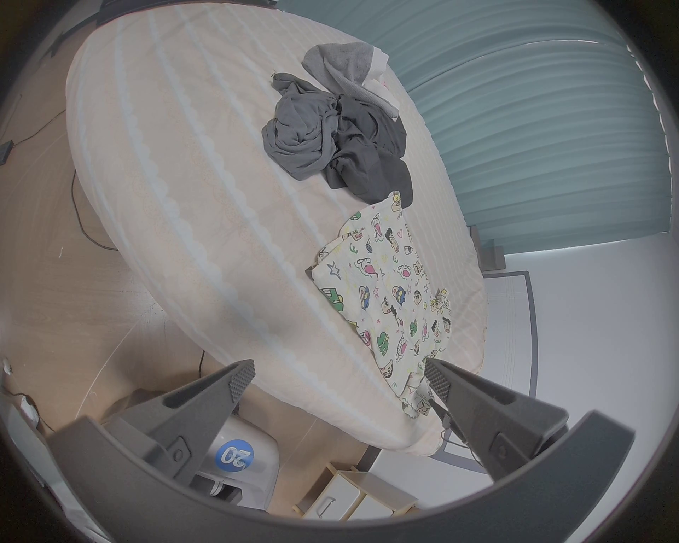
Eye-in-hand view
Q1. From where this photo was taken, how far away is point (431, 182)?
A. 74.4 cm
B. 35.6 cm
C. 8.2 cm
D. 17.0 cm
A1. A

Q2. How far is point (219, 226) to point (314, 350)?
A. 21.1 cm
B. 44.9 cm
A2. A

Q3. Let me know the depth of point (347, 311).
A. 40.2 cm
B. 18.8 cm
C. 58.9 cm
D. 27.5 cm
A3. D

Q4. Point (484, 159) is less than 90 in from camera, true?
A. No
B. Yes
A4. B

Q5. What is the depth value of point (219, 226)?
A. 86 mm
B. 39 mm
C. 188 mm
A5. C

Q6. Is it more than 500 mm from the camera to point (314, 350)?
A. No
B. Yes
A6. A

